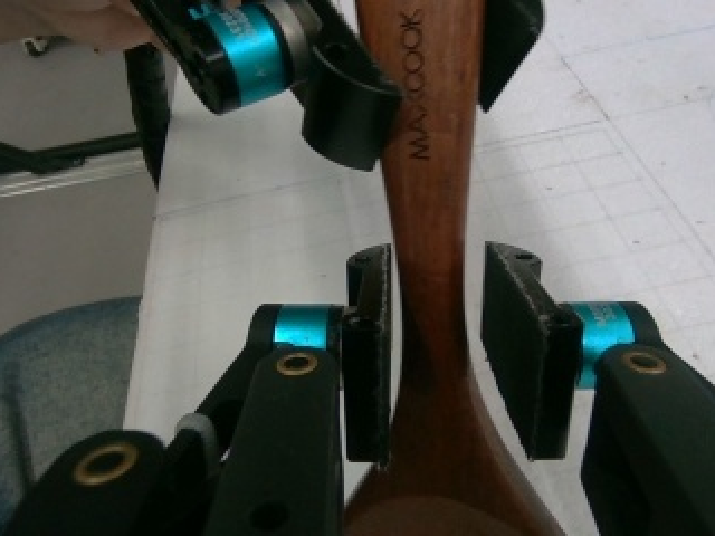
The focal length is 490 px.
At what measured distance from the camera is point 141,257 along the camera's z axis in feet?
3.83

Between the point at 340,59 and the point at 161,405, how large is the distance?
0.537 ft

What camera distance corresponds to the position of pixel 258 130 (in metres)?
0.29

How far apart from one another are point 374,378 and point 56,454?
0.855ft

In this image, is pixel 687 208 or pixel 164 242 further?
pixel 164 242

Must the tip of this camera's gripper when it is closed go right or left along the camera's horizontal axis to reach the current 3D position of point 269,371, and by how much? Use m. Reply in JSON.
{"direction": "left", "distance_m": 0.028}

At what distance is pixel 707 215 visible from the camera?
207 millimetres

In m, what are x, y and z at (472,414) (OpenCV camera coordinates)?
(0.021, 0.027, 0.087)

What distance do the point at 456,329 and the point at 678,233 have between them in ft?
0.56

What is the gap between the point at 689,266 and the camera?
193mm

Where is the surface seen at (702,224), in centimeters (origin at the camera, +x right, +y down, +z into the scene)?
(15.3, -1.9, 20.4)

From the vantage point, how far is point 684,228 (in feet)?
0.67

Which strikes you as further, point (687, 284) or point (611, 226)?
point (611, 226)

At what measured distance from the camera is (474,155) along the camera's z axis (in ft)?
0.83

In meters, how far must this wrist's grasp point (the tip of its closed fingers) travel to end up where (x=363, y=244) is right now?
0.12

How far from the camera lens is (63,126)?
60.46 inches

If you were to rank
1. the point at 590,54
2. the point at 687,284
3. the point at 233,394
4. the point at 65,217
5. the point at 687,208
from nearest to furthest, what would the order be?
the point at 233,394
the point at 687,284
the point at 687,208
the point at 590,54
the point at 65,217

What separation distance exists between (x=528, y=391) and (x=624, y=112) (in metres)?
0.24

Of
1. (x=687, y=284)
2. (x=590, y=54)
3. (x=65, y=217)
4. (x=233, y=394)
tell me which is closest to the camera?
(x=233, y=394)

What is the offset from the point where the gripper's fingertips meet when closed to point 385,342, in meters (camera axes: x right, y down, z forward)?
(-0.012, 0.005, -0.037)

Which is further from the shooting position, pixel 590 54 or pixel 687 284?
pixel 590 54

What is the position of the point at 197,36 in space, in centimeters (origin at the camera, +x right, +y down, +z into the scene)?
(-2.7, -4.0, 8.5)

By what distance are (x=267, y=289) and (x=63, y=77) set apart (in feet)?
6.26

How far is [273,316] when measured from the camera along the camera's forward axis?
3.03 inches

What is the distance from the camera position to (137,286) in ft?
3.65

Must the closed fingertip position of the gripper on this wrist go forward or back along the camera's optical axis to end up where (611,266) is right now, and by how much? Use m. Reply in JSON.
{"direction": "forward", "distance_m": 0.088}

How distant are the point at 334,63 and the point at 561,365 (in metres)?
0.06
